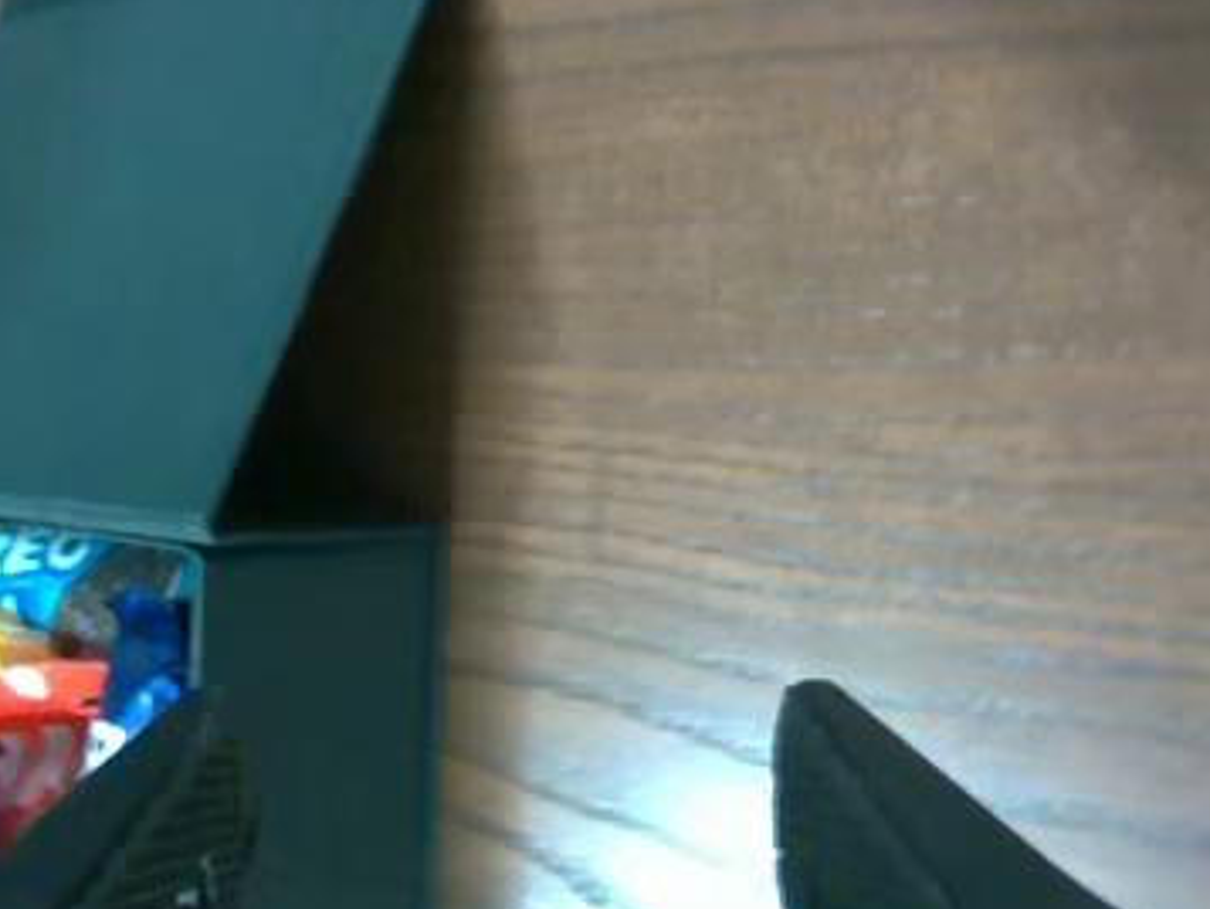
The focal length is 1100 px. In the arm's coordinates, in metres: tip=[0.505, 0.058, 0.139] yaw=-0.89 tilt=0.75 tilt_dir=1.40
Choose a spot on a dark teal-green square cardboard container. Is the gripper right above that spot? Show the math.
Dark teal-green square cardboard container: at (25, 371)
Going straight down, the gripper lands at: (882, 613)
Error right in the picture ~ -0.177 m
Error up in the picture ~ 0.051 m
Picture right, in the arm's axes = (cos(yaw), sin(yaw)) = (cos(-0.89), sin(-0.89)) = (0.629, -0.777)
Picture up, in the arm's axes = (-sin(yaw), cos(yaw)) = (0.777, 0.629)
Move = error right * picture right + error up * picture up = -0.177 * (0.629, -0.777) + 0.051 * (0.777, 0.629) = (-0.072, 0.170) m
Goal = tip + move = (0.505, 0.058) + (-0.072, 0.170) = (0.433, 0.228) m
Distance to move = sqrt((-0.072)**2 + 0.170**2) = 0.185 m
Lined up (within 0.02 m)? 0.185 >= 0.02, so no
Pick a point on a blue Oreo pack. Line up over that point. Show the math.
Blue Oreo pack: at (5, 564)
Going straight down, the gripper lands at: (882, 613)
Error right in the picture ~ -0.212 m
Error up in the picture ~ 0.003 m
Picture right, in the arm's axes = (cos(yaw), sin(yaw)) = (cos(-0.89), sin(-0.89)) = (0.629, -0.777)
Picture up, in the arm's axes = (-sin(yaw), cos(yaw)) = (0.777, 0.629)
Move = error right * picture right + error up * picture up = -0.212 * (0.629, -0.777) + 0.003 * (0.777, 0.629) = (-0.131, 0.167) m
Goal = tip + move = (0.505, 0.058) + (-0.131, 0.167) = (0.374, 0.225) m
Distance to move = sqrt((-0.131)**2 + 0.167**2) = 0.212 m
Lined up already (within 0.02 m)? 0.212 >= 0.02, so no
